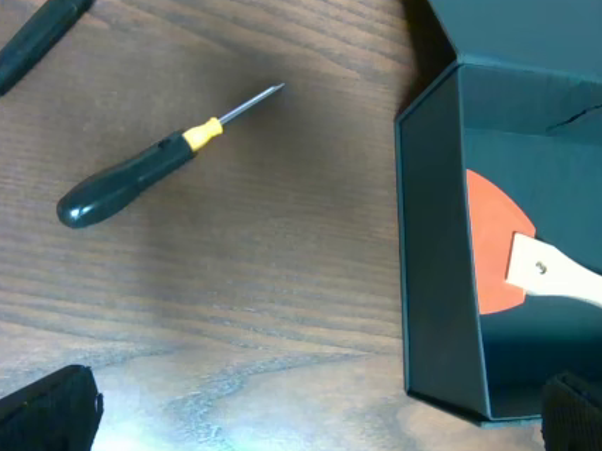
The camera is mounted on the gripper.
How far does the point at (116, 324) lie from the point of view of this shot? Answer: 0.253 meters
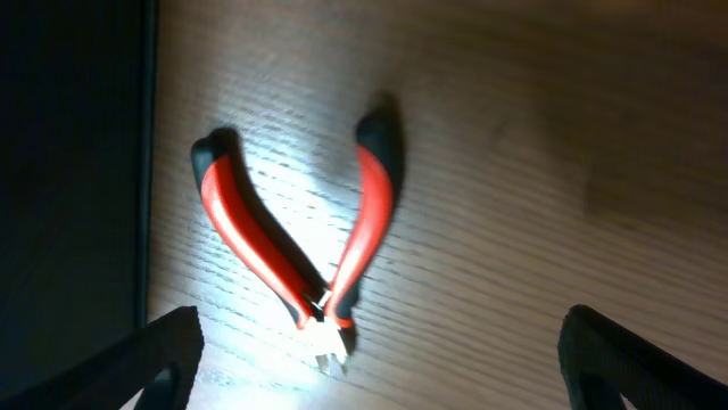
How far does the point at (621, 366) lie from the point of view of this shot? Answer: 0.072 meters
